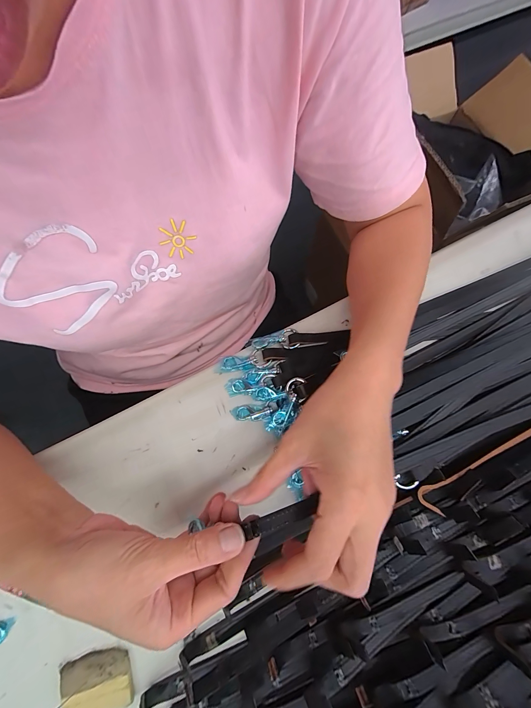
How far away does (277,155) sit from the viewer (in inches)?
8.85

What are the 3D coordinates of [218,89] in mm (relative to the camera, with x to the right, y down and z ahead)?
(-29, -159, 173)

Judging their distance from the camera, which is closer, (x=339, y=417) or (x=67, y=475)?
(x=339, y=417)

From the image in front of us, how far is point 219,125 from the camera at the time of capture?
18.6 cm

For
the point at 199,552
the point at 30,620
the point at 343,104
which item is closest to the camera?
the point at 199,552

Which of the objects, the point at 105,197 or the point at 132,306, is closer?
the point at 105,197

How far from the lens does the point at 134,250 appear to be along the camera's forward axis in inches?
8.65

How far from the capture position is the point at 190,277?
0.26m

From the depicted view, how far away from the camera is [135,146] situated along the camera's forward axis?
0.18m

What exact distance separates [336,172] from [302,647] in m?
0.40

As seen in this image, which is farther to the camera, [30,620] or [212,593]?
[30,620]

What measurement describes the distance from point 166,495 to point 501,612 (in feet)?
1.00

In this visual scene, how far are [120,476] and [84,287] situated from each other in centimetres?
17.3

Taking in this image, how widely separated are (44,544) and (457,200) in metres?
0.57

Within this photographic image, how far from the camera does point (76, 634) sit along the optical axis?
0.783 ft

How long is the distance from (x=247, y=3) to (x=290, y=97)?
4.9cm

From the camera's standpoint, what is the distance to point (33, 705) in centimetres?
22.5

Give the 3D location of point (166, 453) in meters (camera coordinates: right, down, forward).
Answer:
(-0.097, 0.098, 0.277)

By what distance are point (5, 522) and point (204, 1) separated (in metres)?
0.33

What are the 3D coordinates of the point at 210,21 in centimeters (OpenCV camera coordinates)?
(-3.0, -17.6, 15.2)

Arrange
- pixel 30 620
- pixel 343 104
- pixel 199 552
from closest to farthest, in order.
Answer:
1. pixel 199 552
2. pixel 343 104
3. pixel 30 620

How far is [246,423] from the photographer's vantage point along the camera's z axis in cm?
28.6

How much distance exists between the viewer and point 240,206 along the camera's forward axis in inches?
9.15
